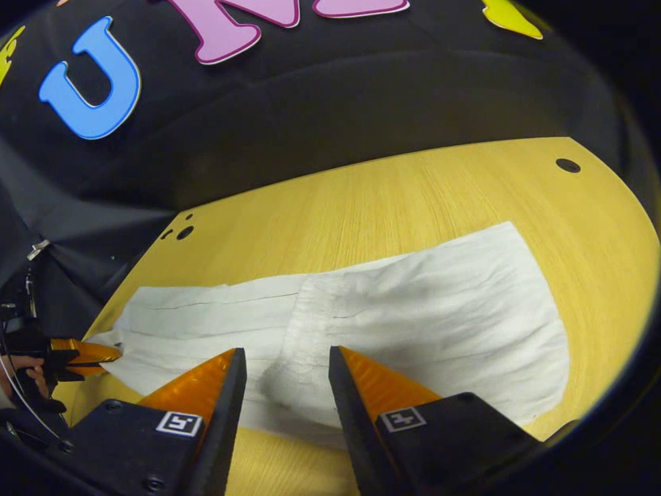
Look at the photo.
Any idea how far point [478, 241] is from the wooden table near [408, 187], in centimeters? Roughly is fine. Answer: 19 centimetres.
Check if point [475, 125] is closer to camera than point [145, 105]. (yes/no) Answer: No.
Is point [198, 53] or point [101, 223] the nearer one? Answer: Point [198, 53].
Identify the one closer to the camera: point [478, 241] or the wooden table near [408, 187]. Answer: Point [478, 241].
